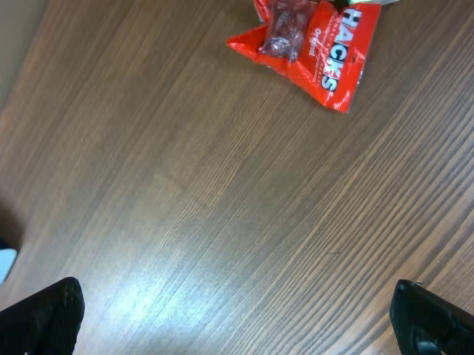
(1) Tell me the along-axis distance from the gripper's tips to the snack packet near (311, 40). A rough figure will do.
Solution: Estimated 12 in.
(2) Determine the left-right offset of the snack packet near (311, 40) from the fingertips. A rough figure will do.
Solution: 3 in to the right, roughly.
